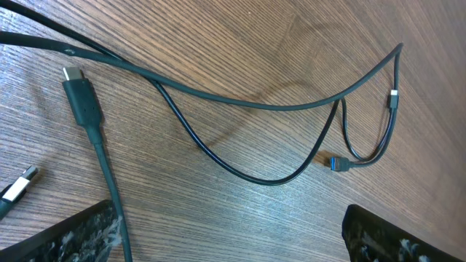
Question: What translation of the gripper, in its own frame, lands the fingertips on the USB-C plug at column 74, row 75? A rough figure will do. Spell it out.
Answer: left eight centimetres, then up four centimetres, then forward five centimetres

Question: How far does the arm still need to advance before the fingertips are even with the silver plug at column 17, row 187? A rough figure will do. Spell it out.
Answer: two centimetres

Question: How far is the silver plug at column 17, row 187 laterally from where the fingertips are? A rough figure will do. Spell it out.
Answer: left eleven centimetres

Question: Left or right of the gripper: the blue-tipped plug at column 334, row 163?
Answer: right

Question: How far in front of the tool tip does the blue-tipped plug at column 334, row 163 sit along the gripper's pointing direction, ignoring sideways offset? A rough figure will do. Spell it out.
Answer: twelve centimetres

